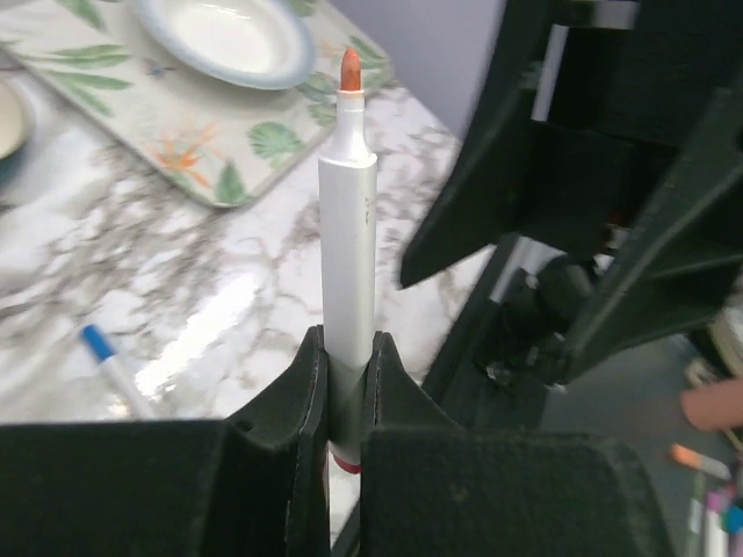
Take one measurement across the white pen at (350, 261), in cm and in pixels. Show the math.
Real size ≈ 1.2 cm
Opposite edges: (322, 261), (374, 261)
Size in the image = 374 - 322 = 52 px
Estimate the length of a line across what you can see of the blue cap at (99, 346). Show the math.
Real size ≈ 3.1 cm
Opposite edges: (85, 326), (108, 358)
Size in the image = √((108 - 85)² + (358 - 326)²) = 39 px
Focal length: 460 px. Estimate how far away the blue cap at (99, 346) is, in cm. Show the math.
Depth = focal length · real size / size in the image = 460 · 3.1 / 39 = 36.6 cm
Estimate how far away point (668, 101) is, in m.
0.15
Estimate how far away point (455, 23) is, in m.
0.69
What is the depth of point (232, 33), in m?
0.56
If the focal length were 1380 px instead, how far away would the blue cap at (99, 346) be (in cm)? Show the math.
Depth = focal length · real size / size in the image = 1380 · 3.1 / 39 = 109.7 cm
